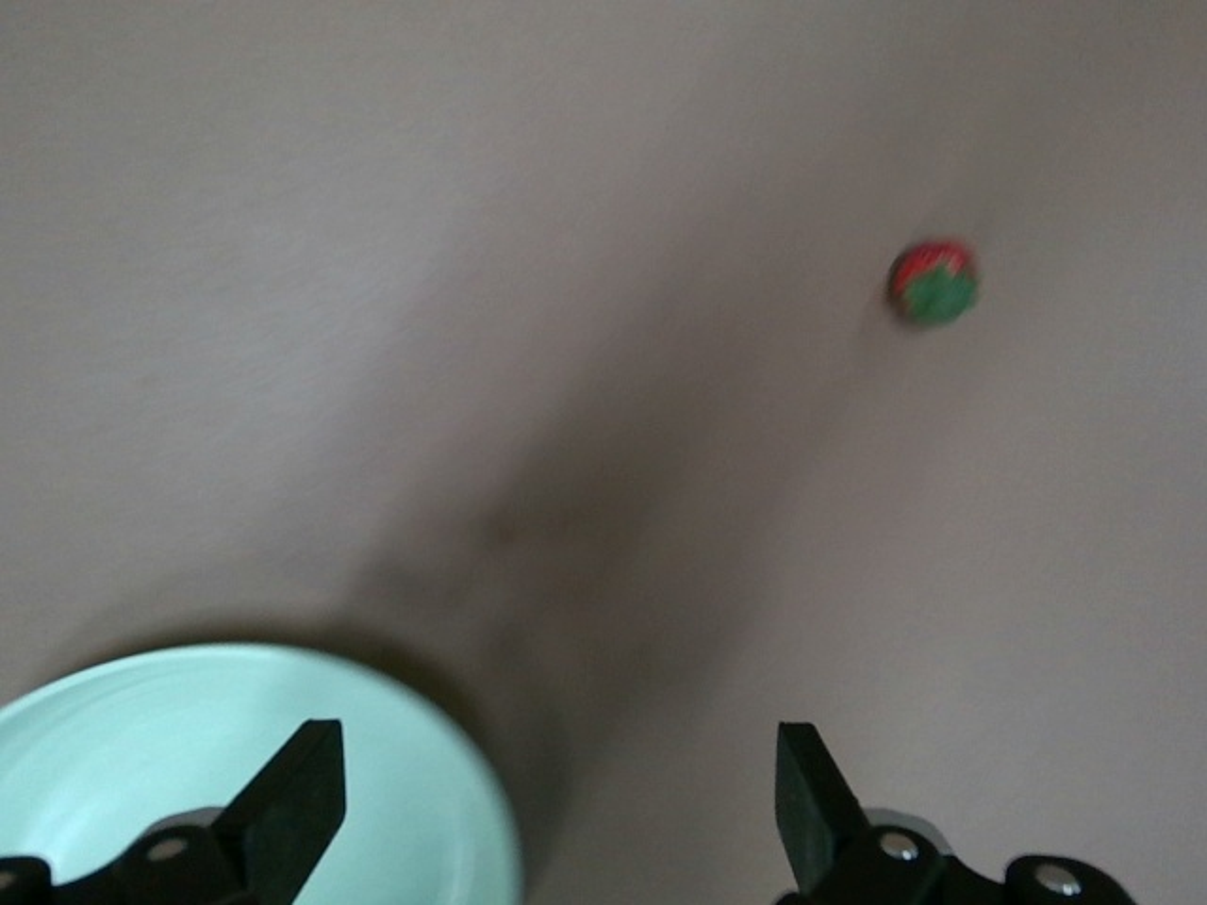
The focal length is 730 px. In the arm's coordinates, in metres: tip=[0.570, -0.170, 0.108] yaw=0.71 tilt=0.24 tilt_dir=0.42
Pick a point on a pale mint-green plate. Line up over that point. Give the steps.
Pale mint-green plate: pixel (140, 740)
Where the gripper would land: (511, 581)
Error right in the image ~ -0.127 m
Error up in the image ~ -0.041 m
Image right, in the arm's axes = (cos(yaw), sin(yaw)) = (cos(0.71), sin(0.71)) = (0.758, 0.652)
Image up, in the arm's axes = (-sin(yaw), cos(yaw)) = (-0.652, 0.758)
Move = error right * image right + error up * image up = -0.127 * (0.758, 0.652) + (-0.041) * (-0.652, 0.758) = (-0.070, -0.114) m
New position = tip + move = (0.570, -0.170) + (-0.070, -0.114) = (0.500, -0.284) m
Distance to move = sqrt((-0.070)**2 + (-0.114)**2) = 0.134 m
Already lined up (within 0.02 m)? 0.134 >= 0.02, so no
